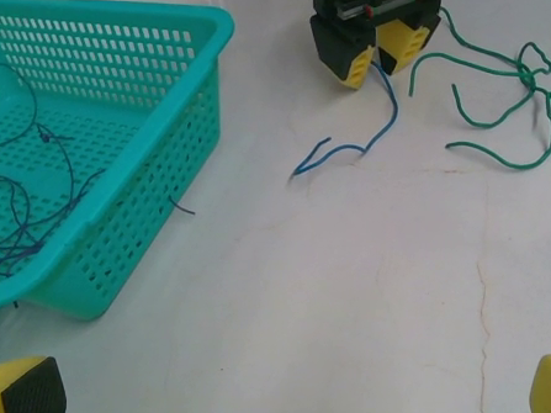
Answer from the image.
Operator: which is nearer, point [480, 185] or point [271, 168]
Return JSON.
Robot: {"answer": "point [480, 185]"}
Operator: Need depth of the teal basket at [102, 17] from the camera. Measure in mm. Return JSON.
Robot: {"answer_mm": 414}
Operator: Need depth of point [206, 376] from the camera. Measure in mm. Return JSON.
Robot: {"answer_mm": 309}
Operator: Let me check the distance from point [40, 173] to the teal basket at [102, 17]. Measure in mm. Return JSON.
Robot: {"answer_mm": 153}
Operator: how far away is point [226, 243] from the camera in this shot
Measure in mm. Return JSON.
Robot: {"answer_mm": 365}
